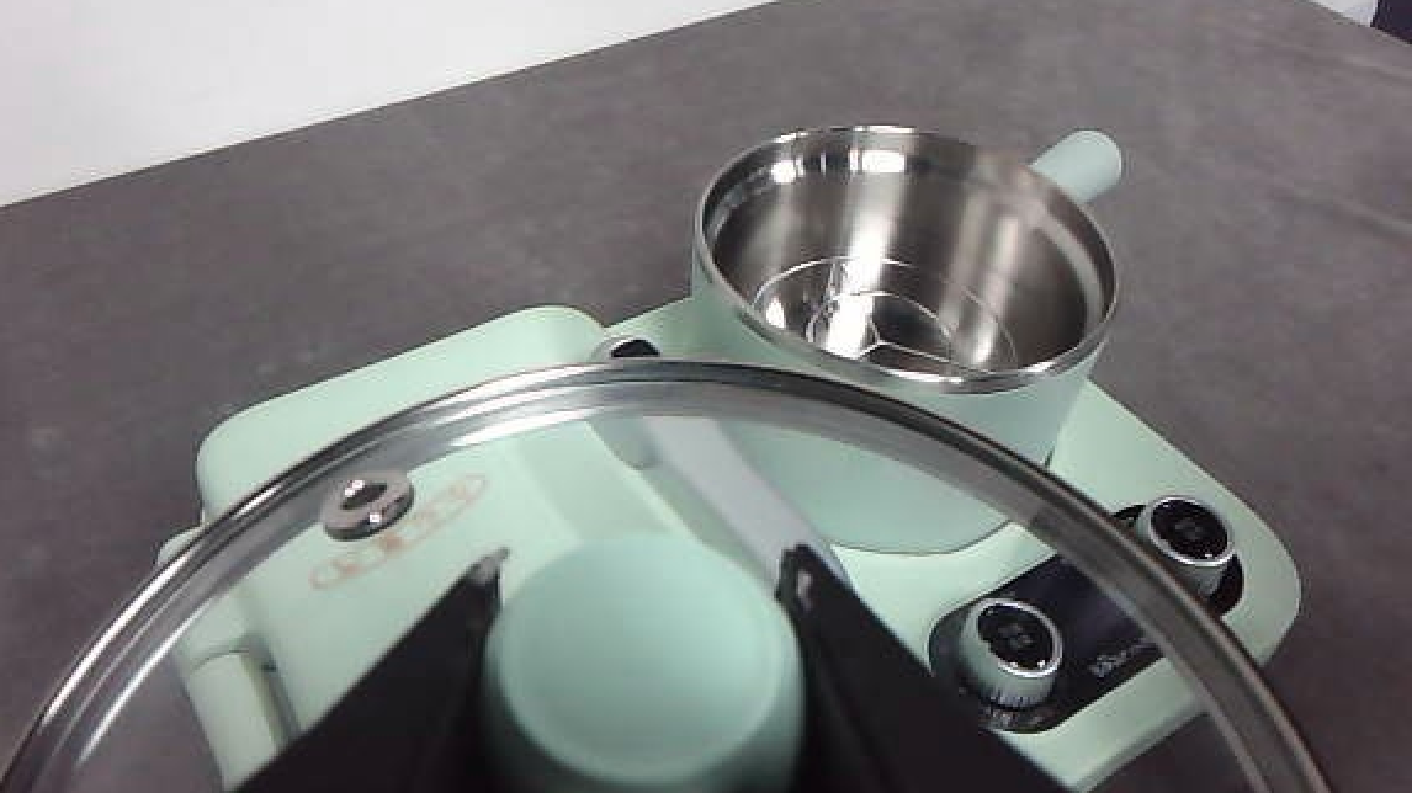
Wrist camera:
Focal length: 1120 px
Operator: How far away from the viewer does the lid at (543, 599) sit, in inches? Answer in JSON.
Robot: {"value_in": 4.1}
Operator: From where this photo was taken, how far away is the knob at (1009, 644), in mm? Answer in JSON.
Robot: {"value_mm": 370}
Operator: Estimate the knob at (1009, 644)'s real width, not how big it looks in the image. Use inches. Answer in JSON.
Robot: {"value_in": 1.2}
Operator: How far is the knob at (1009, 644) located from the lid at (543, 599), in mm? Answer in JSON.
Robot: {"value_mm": 306}
